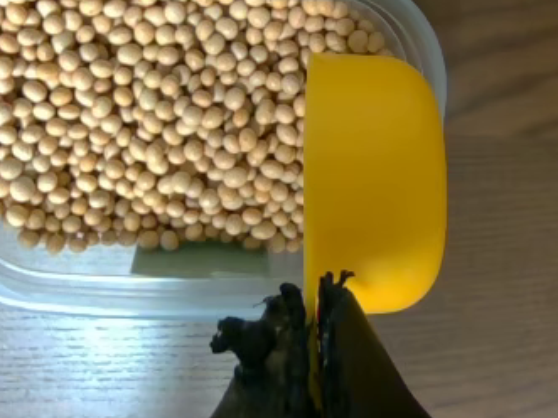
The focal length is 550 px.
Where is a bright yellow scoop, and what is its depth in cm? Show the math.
Position in the image: (373, 122)
Edge pixels: (375, 56), (375, 312)
Apparent size = 312 − 56 = 256 px
Physical size ≈ 5.7 cm
Depth = focal length × physical size ÷ apparent size = 550 × 5.7 ÷ 256 = 12.2 cm
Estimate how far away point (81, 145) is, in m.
0.18
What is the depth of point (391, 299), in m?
0.12
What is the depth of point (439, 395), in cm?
30.1
